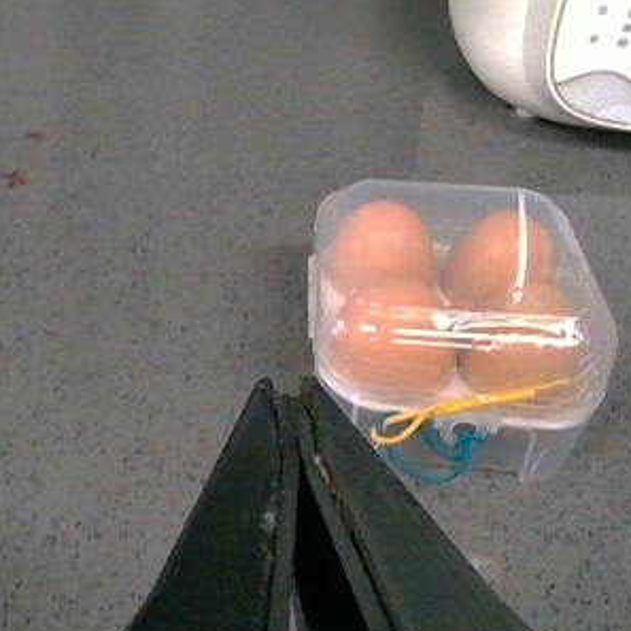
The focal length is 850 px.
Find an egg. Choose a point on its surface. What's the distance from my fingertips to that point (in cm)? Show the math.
Where the fingertips would meet: pixel (272, 411), depth ≈ 10.2 cm
Egg: pixel (504, 251), depth ≈ 32.1 cm
Forward = object depth - fingertip depth = 32.1 - 10.2 = 21.9 cm
Right of the fingertips ≈ 10.7 cm
Down from the fingertips ≈ -1.4 cm
Straight-line distance = sqrt(forward^2 + right^2 + down^2) = sqrt(21.9^2 + 10.7^2 + (-1.4)^2) = 24.4 cm
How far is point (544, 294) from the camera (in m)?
0.291
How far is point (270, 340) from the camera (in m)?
0.356
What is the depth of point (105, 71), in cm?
57.2
